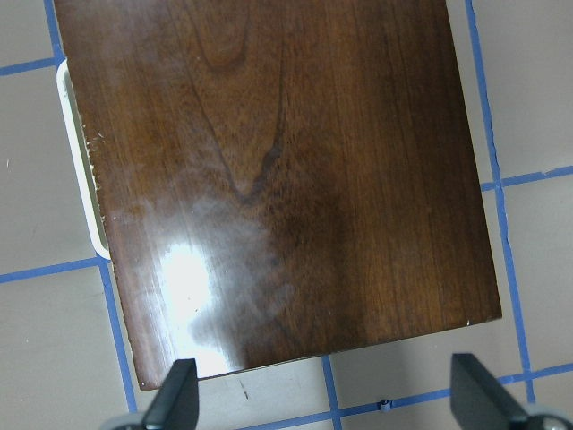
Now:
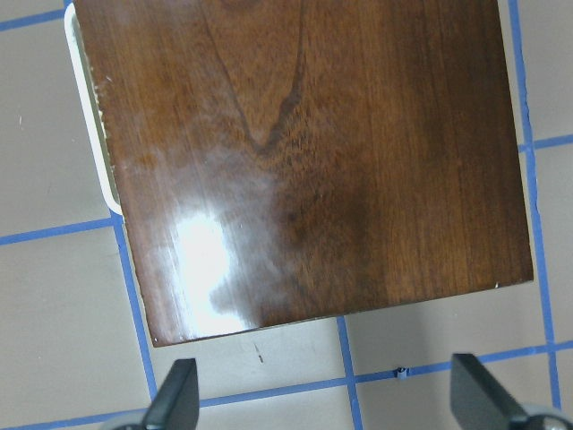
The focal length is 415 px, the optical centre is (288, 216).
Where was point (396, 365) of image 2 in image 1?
[379, 398]
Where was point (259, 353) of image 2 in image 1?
[244, 389]
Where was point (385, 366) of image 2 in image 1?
[369, 399]
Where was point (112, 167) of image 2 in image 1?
[102, 218]
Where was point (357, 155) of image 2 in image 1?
[335, 204]
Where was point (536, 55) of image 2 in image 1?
[501, 100]
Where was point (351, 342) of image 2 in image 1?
[335, 376]
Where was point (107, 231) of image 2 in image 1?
[93, 271]
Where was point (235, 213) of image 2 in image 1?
[220, 259]
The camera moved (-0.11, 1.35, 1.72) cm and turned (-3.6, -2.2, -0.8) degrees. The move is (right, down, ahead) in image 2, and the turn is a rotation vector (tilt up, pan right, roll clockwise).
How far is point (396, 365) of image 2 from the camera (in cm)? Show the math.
Match in image 1: (379, 398)
Lens distortion: small
Without the rotation = (379, 398) rotated by (3.6, 2.2, 0.8) degrees = (391, 370)
Shift in x = 391 - 396 = -5 px, too small to triangulate
Estimated depth: about 50.3 cm
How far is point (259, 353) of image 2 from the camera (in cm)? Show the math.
Match in image 1: (244, 389)
Lens distortion: small
Without the rotation = (244, 389) rotated by (3.6, 2.2, 0.8) degrees = (259, 358)
Shift in y = 358 - 353 = 5 px, too small to triangulate
Estimated depth: about 50.5 cm
